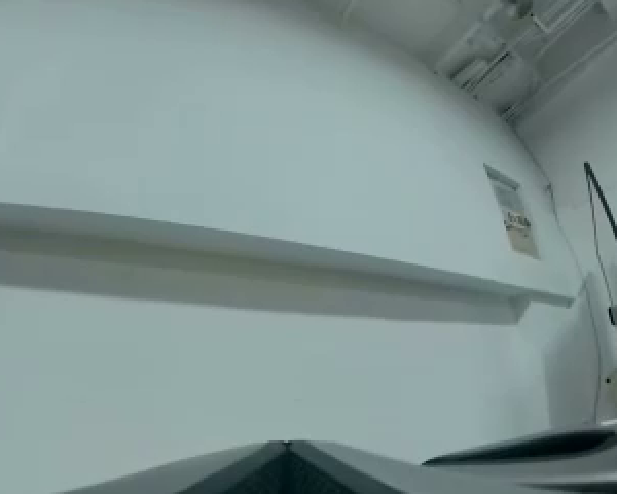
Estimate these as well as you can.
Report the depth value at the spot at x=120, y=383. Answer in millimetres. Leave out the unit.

620

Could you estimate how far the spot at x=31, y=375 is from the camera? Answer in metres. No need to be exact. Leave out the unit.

0.52

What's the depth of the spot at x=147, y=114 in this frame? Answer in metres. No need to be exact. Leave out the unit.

0.79

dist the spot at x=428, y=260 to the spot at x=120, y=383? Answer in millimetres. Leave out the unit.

1021

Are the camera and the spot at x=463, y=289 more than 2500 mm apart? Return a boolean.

False

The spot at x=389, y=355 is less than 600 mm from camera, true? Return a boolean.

False

